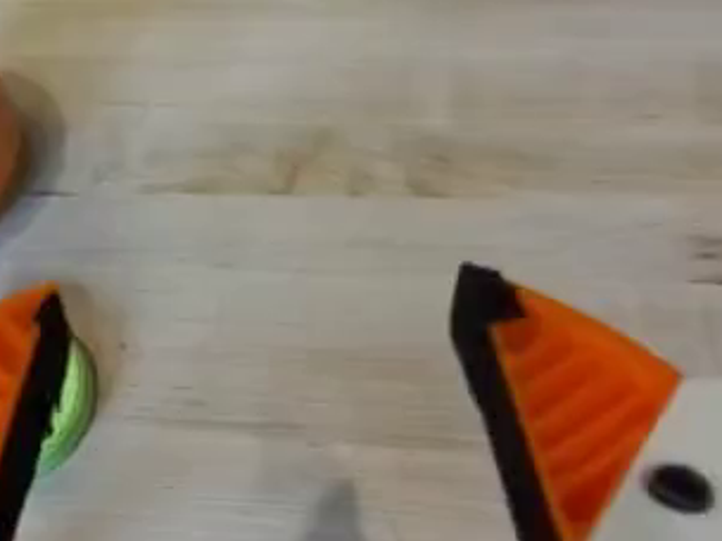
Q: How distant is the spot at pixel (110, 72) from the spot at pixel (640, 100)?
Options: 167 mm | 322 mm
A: 322 mm
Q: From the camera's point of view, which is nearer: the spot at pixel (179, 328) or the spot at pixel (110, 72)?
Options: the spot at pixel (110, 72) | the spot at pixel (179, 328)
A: the spot at pixel (179, 328)
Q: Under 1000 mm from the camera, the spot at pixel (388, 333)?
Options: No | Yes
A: Yes
